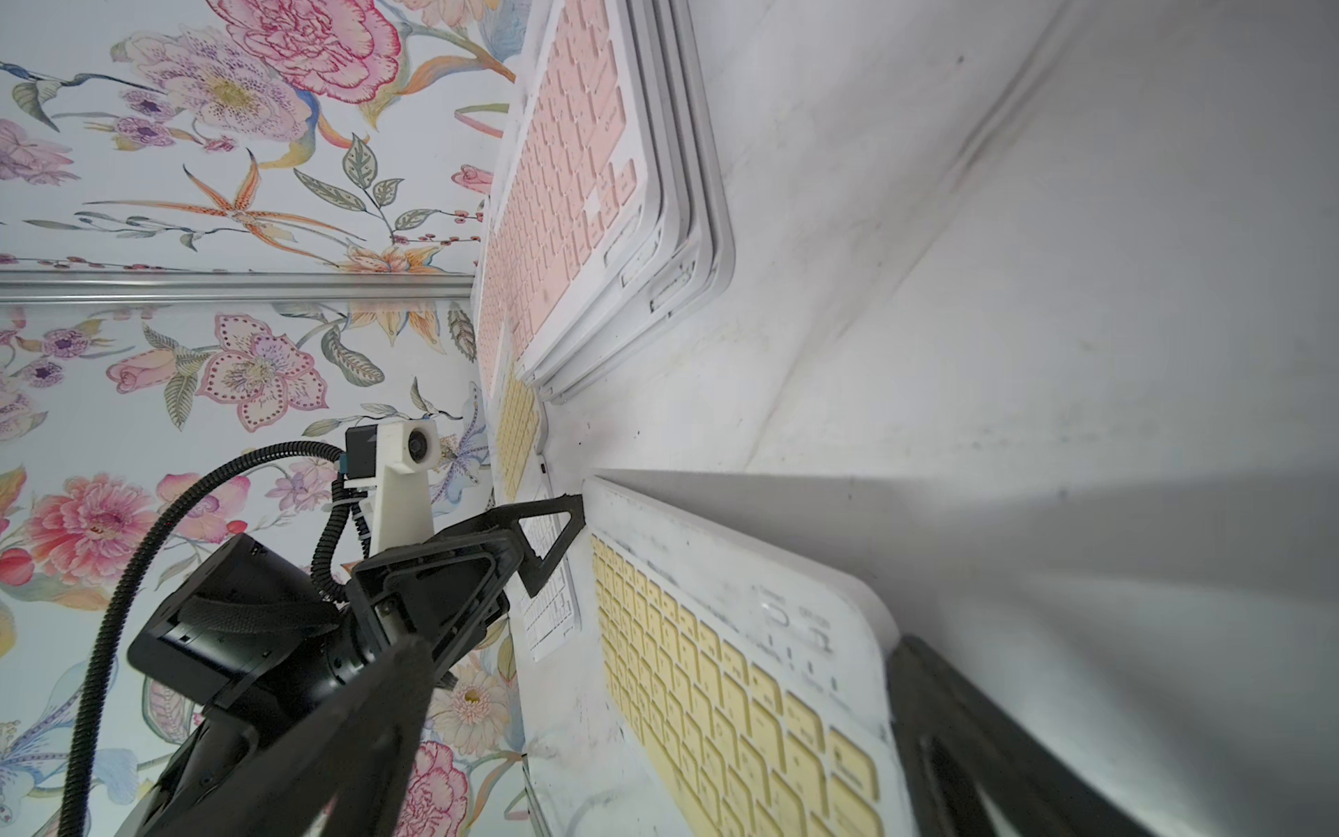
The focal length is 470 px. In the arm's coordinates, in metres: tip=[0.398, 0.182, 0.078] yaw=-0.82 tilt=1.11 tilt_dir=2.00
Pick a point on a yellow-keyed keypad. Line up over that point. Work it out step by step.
Yellow-keyed keypad: at (760, 768)
Going straight down, the gripper lands at: (805, 613)
Offset right in the picture ≈ -0.015 m
Offset up in the picture ≈ -0.056 m
Picture right, in the arm's axes = (cos(yaw), sin(yaw)) = (cos(-0.82), sin(-0.82)) = (0.682, -0.731)
Picture up, in the arm's axes = (-sin(yaw), cos(yaw)) = (0.731, 0.682)
Move = offset right × picture right + offset up × picture up = -0.015 × (0.682, -0.731) + (-0.056) × (0.731, 0.682) = (-0.051, -0.027) m
Goal = tip + move = (0.398, 0.182) + (-0.051, -0.027) = (0.347, 0.155) m
Length of the move = √((-0.051)² + (-0.027)²) = 0.058 m
Lined up to begin with (within 0.02 m)? 0.058 ≥ 0.02, so no
